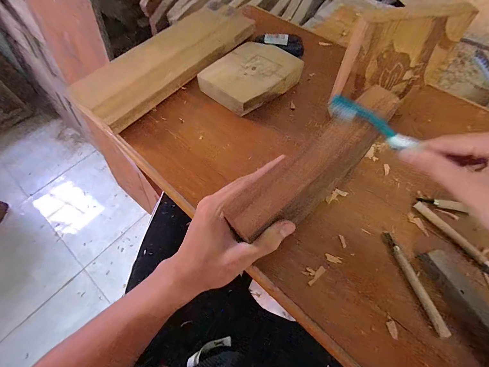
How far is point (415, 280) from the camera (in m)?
0.30
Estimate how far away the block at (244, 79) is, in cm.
47.7
